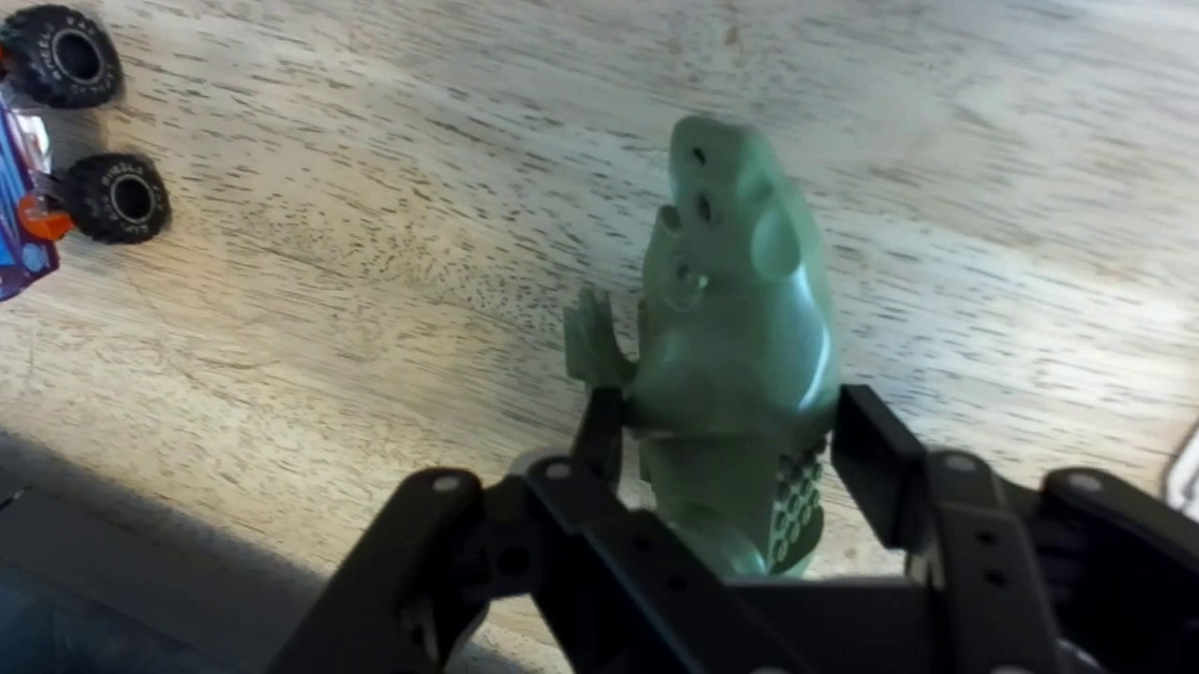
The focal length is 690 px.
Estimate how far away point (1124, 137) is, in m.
0.155
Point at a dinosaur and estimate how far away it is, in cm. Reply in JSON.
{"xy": [739, 346], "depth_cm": 14.1}
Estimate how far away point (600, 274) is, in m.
0.199
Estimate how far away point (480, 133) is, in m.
0.191
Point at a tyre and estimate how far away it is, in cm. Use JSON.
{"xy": [130, 197], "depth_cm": 21.3}
